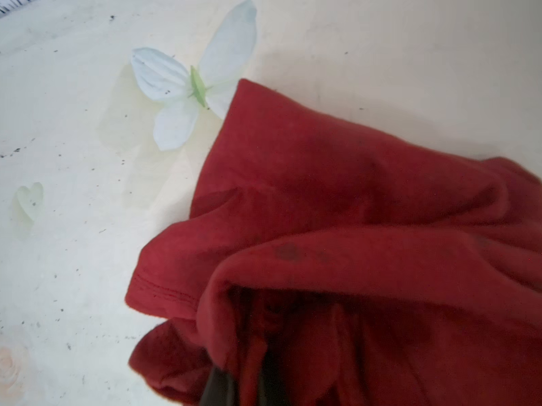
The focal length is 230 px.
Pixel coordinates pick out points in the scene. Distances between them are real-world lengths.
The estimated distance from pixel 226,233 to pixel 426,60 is 151 millimetres.
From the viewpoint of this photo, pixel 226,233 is 132 millimetres away.
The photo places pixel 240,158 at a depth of 138 millimetres.
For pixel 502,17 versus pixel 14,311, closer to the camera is pixel 502,17.
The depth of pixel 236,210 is 137 millimetres.
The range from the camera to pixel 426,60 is 148 millimetres.
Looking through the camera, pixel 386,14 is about 152 millimetres away.
